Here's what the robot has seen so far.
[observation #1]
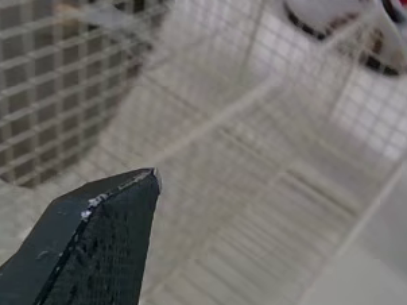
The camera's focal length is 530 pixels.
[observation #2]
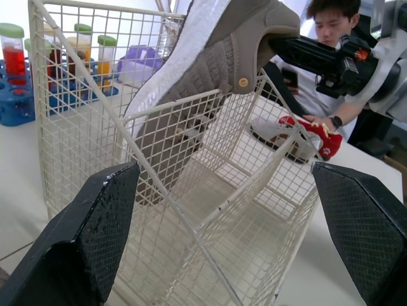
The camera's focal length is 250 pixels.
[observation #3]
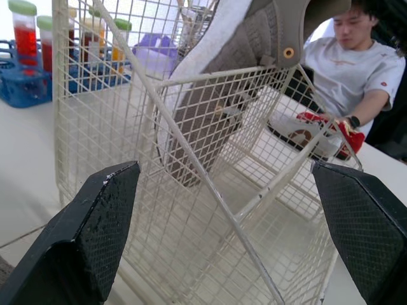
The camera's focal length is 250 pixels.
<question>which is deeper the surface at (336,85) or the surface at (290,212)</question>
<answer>The surface at (336,85).</answer>
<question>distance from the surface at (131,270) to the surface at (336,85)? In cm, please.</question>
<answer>113.9 centimeters.</answer>
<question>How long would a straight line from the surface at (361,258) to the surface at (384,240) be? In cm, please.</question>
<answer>1.2 centimeters.</answer>
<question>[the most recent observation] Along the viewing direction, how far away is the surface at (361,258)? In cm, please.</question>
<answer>7.0 centimeters.</answer>
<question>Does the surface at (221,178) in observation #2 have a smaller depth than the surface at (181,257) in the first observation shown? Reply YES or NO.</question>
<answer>NO.</answer>
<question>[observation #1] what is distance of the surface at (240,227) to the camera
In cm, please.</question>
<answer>35.4 centimeters.</answer>
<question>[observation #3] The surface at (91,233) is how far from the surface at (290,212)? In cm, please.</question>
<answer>34.7 centimeters.</answer>
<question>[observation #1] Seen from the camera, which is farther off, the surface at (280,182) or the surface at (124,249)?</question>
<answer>The surface at (280,182).</answer>
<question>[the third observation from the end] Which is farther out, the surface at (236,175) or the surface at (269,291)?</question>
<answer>The surface at (236,175).</answer>
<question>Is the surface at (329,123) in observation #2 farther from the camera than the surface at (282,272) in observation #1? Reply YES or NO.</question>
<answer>YES.</answer>
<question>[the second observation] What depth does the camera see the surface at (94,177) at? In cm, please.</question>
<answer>7.5 centimeters.</answer>
